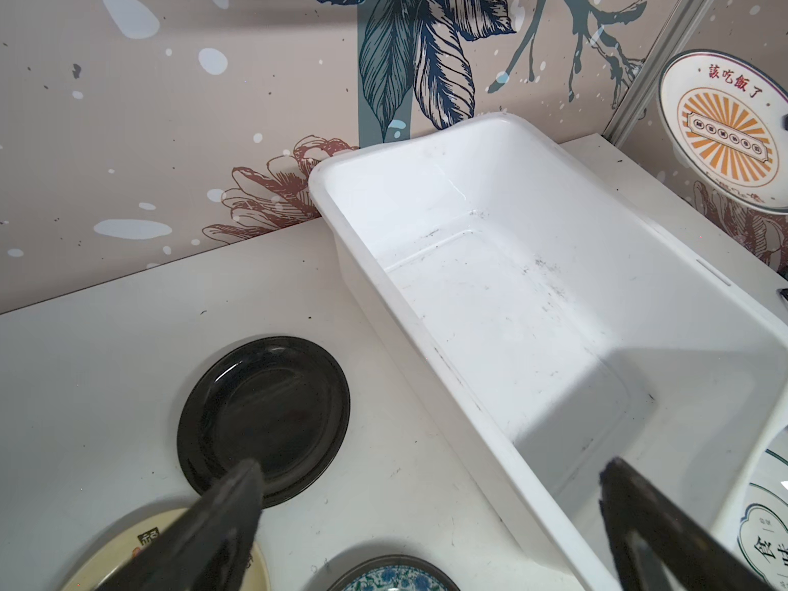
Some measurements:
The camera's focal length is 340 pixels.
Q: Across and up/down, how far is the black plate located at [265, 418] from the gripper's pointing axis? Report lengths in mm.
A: It's 158 mm left and 178 mm down.
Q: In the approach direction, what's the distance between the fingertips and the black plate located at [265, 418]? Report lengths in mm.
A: 184 mm.
